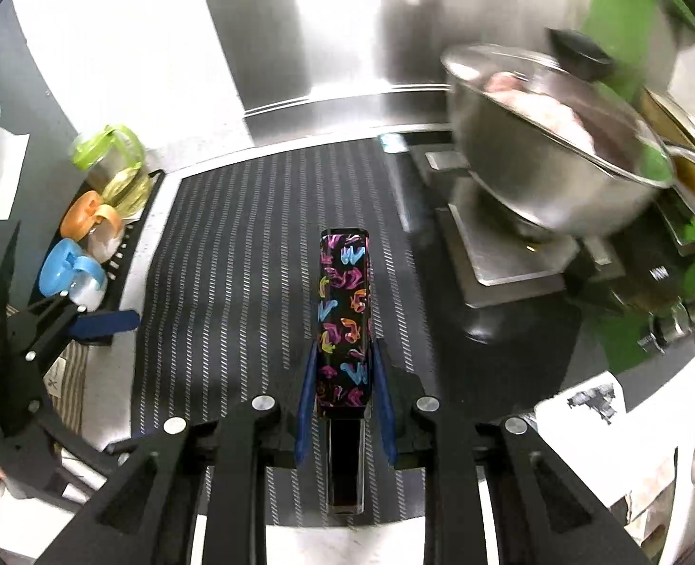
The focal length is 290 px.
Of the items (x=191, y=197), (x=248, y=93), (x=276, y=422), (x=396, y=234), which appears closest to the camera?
(x=276, y=422)

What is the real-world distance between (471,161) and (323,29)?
251 mm

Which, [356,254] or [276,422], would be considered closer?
[276,422]

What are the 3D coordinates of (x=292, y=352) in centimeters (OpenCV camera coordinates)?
(-4.7, 6.0, 24.3)

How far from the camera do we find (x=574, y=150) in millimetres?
115

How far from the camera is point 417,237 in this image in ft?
0.925

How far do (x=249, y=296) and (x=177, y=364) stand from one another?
0.334 ft

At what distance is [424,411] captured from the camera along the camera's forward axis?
0.247 ft

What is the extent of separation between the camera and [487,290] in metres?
0.241

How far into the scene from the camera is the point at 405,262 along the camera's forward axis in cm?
27.2

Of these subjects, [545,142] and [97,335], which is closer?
[545,142]

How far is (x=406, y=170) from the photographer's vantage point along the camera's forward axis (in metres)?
0.330

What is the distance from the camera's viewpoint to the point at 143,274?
0.307 m

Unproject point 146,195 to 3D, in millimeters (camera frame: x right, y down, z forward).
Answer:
(-315, -135, 366)

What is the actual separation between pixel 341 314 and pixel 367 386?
0.031 metres

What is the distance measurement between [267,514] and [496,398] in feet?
0.685

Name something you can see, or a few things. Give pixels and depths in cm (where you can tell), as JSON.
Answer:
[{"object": "printed paper", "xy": [589, 406]}, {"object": "stove", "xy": [504, 253], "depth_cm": 25.4}]

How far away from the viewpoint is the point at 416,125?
38.0 centimetres
